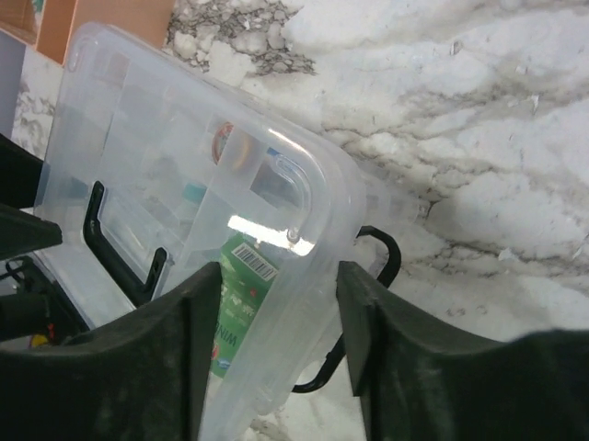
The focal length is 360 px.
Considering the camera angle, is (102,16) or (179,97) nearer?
(179,97)

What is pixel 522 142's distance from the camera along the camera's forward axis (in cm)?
20.8

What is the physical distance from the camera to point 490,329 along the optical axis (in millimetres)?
219

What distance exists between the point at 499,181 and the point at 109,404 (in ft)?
0.738

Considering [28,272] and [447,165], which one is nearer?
[447,165]

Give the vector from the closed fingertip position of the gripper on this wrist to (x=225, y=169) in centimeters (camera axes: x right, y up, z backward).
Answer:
(-2.5, 4.2, -1.4)

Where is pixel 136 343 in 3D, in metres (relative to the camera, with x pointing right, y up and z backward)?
(-0.030, -0.023, -0.069)

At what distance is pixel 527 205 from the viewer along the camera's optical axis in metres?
0.208

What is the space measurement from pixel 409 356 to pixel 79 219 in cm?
23.1

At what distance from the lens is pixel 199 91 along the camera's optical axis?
0.167 metres

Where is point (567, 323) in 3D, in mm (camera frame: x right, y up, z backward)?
(150, -56, -198)

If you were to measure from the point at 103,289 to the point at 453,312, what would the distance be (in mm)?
219

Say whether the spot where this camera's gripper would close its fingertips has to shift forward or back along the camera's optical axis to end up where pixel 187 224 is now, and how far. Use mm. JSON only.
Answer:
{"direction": "forward", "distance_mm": 27}

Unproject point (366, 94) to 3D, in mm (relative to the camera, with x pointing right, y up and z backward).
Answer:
(51, 92, -260)

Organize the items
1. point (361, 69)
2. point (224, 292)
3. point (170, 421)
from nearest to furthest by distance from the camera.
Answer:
point (170, 421)
point (224, 292)
point (361, 69)

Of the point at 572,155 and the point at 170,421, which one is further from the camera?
the point at 572,155

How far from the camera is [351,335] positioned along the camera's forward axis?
0.398ft

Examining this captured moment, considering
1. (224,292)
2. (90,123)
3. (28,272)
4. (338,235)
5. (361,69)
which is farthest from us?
(28,272)

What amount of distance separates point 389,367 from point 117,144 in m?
0.192

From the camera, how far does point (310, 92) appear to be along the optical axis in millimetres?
285

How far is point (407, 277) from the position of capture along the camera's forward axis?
247 mm

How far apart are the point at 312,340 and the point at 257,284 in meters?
0.033

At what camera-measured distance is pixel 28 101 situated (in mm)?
566

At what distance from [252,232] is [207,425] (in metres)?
0.097

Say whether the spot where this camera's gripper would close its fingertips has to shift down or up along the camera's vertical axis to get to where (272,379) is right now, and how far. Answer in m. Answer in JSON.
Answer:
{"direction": "down", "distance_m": 0.052}

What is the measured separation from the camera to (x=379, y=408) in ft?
0.279

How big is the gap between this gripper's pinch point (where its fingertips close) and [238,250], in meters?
0.022
